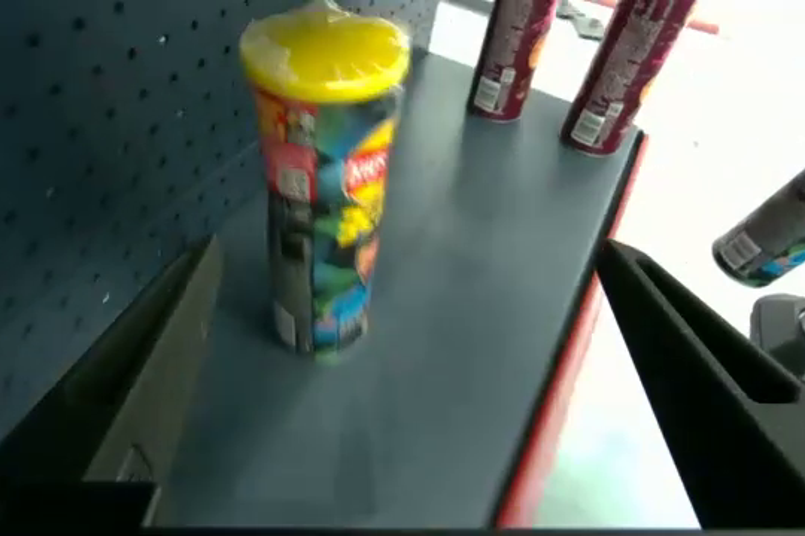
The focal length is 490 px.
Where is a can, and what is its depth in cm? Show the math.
Position in the image: (610, 104)
Endpoints: (596, 55), (652, 83)
Apparent size = √((652 - 596)² + (83 - 55)²) = 63 px
True size ≈ 6.0 cm
Distance = focal length × true size / apparent size = 490 × 6.0 / 63 = 46.7 cm
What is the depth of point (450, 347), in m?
0.351
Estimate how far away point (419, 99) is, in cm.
58.3
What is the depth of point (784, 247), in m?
0.444
